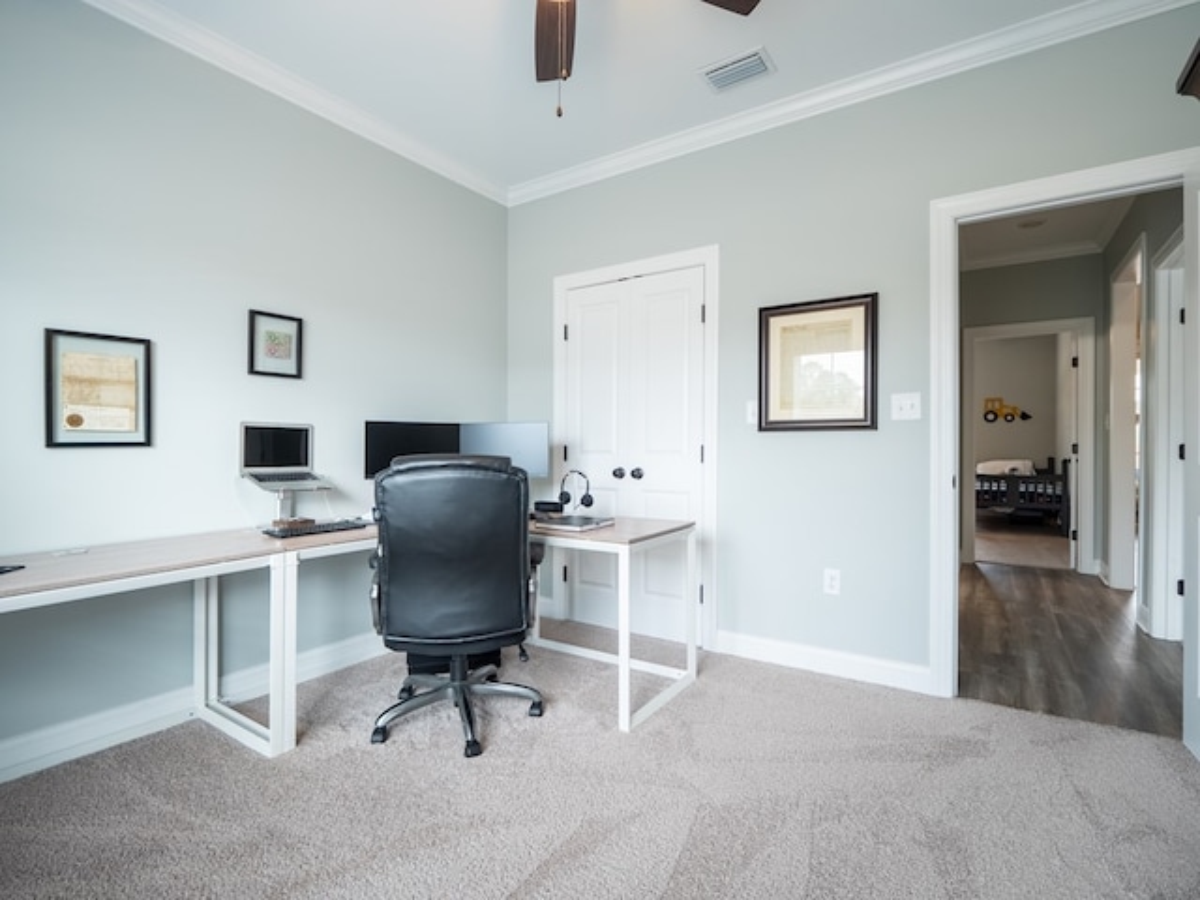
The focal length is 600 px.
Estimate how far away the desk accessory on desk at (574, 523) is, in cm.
268.9
